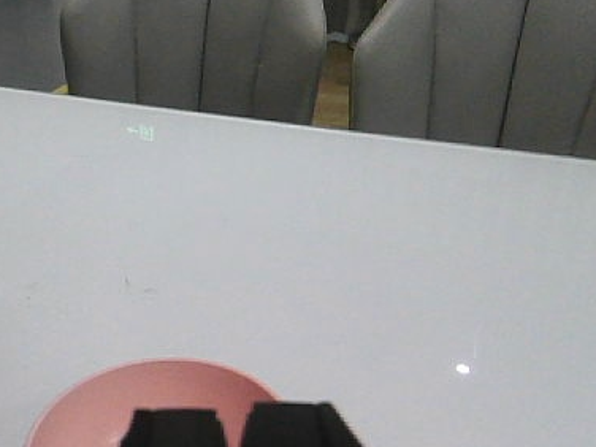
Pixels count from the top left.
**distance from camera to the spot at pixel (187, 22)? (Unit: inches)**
approx. 56 inches

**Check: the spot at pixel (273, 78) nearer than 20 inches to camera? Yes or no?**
no

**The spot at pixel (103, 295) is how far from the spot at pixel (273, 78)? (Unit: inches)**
approx. 32 inches

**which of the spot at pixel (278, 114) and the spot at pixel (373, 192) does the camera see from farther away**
the spot at pixel (278, 114)

